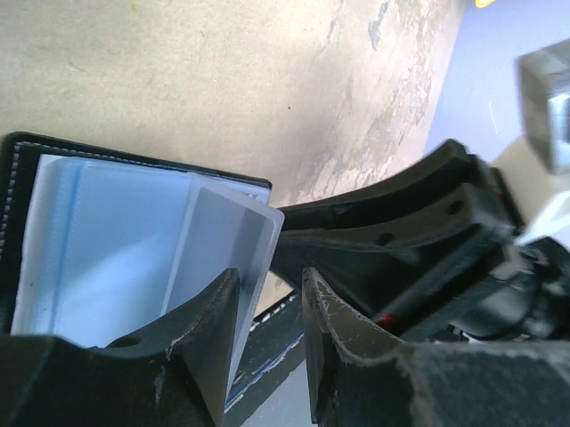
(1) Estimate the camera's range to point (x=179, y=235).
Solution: 17.4 cm
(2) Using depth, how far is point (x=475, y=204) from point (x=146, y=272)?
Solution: 14.6 cm
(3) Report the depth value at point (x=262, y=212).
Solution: 14.5 cm
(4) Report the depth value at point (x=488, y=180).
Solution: 15.4 cm
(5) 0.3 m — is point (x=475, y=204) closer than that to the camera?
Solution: Yes
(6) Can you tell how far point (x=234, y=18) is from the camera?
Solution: 17.3 cm
